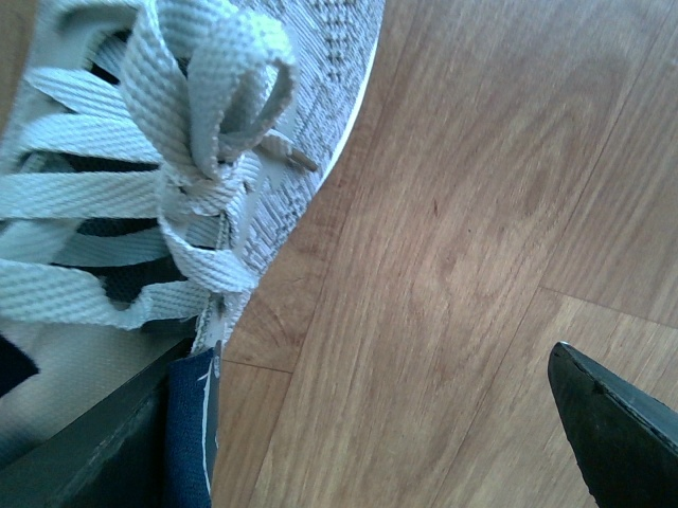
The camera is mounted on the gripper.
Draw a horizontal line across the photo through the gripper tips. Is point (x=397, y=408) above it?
No.
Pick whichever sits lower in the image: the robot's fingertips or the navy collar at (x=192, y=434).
In the image, the navy collar at (x=192, y=434) appears lower than the robot's fingertips.
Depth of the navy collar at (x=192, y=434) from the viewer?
It's about 76 millimeters away.
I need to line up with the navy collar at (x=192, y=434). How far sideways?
It's 34 millimeters left.
